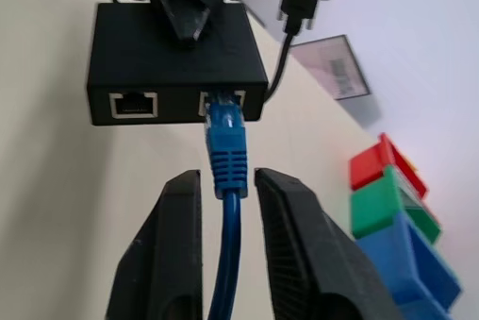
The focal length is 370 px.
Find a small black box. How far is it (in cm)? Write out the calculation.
Position in the image: (144, 80)
Edges: (90, 64), (262, 64)
Span in the image = 262 − 90 = 172 px
Actual span ≈ 6.0 cm
Depth = focal length × actual span / span in the image = 370 × 6.0 / 172 = 12.9 cm
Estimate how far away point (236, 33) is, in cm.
13.9
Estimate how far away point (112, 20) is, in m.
0.139
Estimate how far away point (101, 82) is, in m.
0.122
